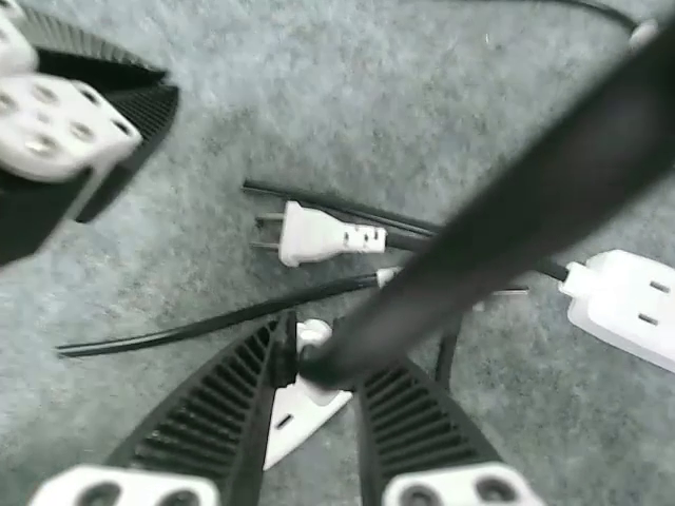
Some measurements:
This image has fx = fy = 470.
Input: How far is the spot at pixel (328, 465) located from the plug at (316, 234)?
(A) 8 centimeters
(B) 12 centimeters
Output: (A) 8 centimeters
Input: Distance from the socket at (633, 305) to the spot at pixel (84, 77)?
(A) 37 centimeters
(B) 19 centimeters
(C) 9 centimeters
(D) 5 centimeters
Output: (B) 19 centimeters
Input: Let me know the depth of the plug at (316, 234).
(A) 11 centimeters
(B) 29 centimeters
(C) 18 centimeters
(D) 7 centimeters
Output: (C) 18 centimeters
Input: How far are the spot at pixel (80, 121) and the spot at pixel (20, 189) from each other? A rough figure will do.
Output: 2 centimeters
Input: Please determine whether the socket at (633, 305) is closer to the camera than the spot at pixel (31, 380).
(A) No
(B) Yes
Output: (B) Yes
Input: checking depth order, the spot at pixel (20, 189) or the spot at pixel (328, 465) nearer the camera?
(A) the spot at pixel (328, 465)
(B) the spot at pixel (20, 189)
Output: (B) the spot at pixel (20, 189)
